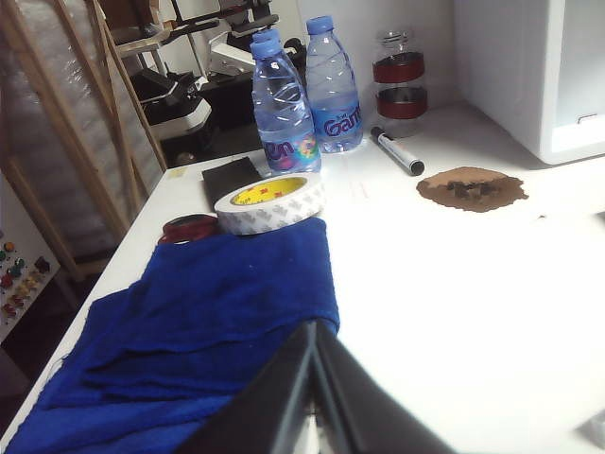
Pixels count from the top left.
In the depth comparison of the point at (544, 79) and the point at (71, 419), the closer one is the point at (71, 419).
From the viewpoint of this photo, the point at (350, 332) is 29.2 cm away.
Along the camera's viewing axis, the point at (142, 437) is 24.3 cm out.
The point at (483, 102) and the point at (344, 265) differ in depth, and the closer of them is the point at (344, 265).
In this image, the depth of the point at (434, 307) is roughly 29.5 cm.
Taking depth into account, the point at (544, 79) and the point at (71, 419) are 43.8 cm apart.
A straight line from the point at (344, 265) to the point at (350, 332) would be 7.6 cm long.
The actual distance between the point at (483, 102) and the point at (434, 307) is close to 33.4 cm.
